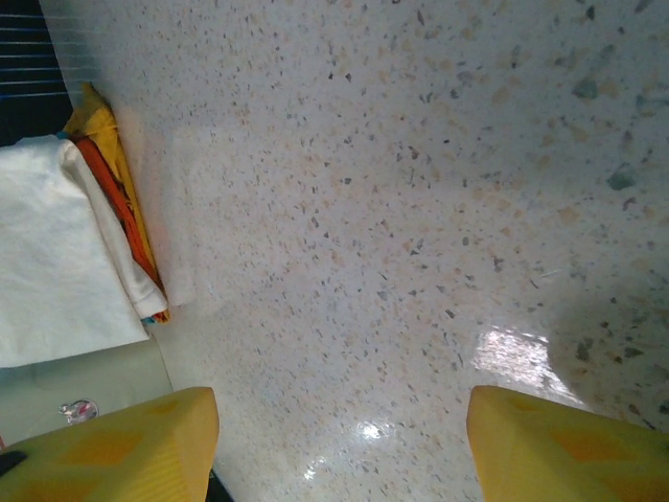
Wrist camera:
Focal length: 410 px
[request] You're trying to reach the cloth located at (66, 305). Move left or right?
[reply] left
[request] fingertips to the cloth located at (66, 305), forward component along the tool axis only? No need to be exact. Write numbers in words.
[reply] two hundred seventy-seven millimetres
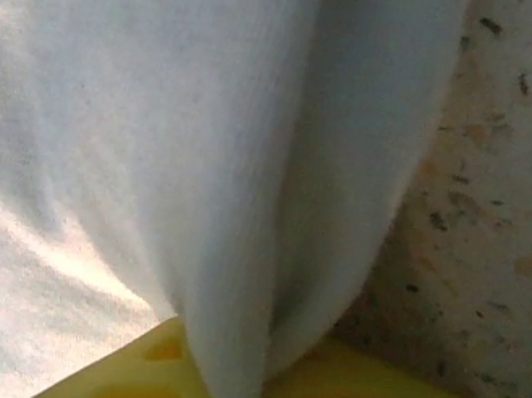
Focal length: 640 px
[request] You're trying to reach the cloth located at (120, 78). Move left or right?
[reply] left
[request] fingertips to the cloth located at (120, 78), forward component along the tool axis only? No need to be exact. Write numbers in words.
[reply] sixteen millimetres
